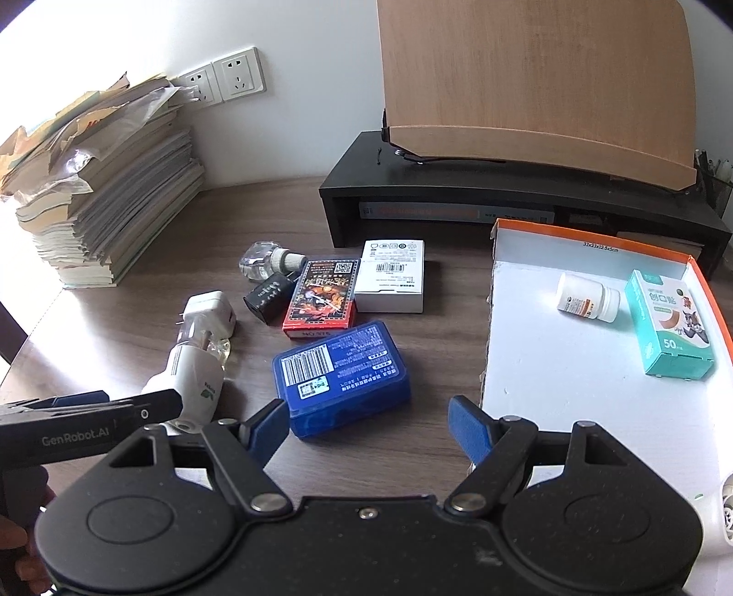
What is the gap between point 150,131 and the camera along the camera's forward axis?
420mm

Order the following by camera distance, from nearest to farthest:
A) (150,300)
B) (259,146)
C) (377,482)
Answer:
(377,482), (150,300), (259,146)

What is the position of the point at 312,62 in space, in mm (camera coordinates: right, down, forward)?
(-82, -382, 396)

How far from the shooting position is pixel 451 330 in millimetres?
278

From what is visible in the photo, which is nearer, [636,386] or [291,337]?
[636,386]

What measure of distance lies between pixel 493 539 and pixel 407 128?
14.07 inches

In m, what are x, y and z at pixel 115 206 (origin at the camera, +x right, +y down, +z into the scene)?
(-0.376, -0.169, 0.386)

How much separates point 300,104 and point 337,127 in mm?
72

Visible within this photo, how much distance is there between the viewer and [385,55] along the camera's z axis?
28.4cm

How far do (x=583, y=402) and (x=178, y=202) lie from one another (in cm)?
65.4

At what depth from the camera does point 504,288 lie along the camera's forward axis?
0.975ft

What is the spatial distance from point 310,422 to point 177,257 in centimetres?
35.3

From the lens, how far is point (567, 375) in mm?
228

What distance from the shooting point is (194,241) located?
452 mm

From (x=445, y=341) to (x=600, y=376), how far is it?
0.436ft

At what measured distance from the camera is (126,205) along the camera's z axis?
0.408 meters

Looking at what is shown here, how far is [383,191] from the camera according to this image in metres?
0.315

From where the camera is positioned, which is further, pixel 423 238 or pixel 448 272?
pixel 423 238

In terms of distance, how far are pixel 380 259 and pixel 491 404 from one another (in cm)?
16.2

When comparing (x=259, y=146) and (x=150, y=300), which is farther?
(x=259, y=146)

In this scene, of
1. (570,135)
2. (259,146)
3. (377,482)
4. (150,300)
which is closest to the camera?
(377,482)

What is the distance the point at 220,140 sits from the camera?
517 millimetres

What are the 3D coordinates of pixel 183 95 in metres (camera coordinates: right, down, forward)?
(-0.324, -0.398, 0.441)
